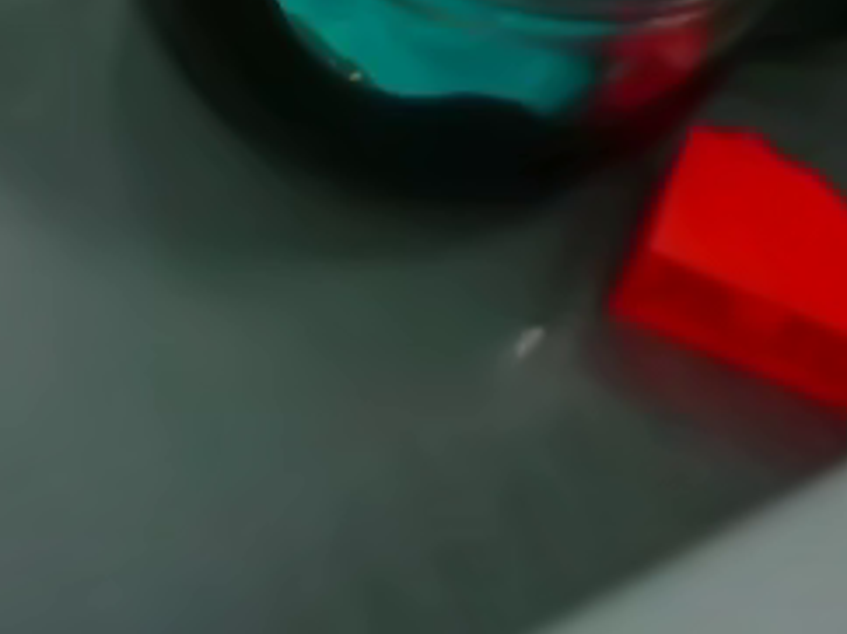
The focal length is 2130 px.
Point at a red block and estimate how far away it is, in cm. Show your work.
Position in the image: (761, 271)
Edge pixels: (743, 369), (830, 185)
Apparent span = √((830 − 743)² + (369 − 185)²) = 204 px
Physical span ≈ 2.4 cm
Distance = focal length × physical span / apparent span = 2130 × 2.4 / 204 = 25.1 cm
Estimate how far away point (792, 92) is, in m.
0.276
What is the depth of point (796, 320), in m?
0.252
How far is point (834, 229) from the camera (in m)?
0.256
